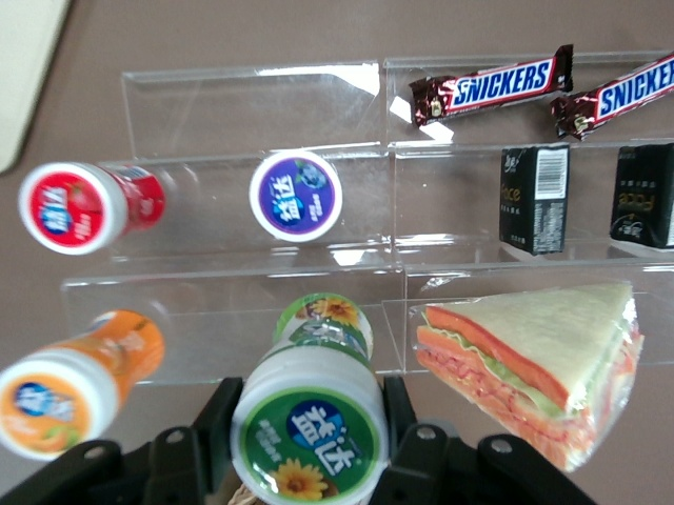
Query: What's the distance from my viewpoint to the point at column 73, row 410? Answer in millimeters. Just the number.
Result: 196
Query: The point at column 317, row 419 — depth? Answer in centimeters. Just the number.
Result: 13.1
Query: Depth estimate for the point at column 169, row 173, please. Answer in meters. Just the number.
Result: 0.402
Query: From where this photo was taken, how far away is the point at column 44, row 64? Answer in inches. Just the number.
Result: 15.0
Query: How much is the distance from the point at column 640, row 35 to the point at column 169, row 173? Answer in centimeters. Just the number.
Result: 47.5
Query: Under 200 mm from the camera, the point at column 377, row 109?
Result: no
